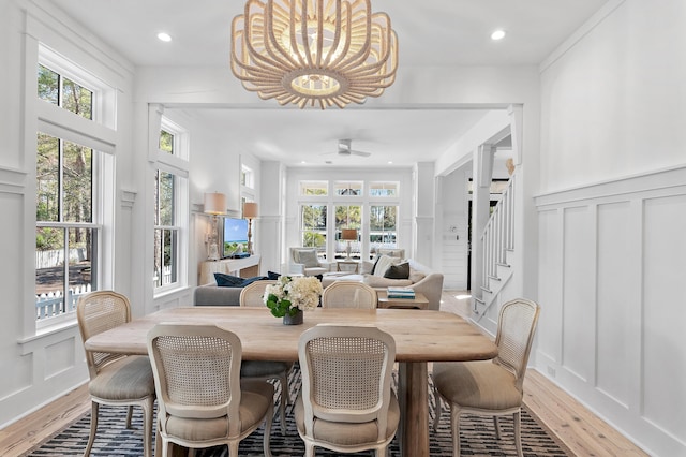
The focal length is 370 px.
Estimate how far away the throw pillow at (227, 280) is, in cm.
383.2
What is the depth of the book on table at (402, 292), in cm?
427.9
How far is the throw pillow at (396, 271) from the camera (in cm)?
510.5
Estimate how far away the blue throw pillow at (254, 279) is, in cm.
387.9
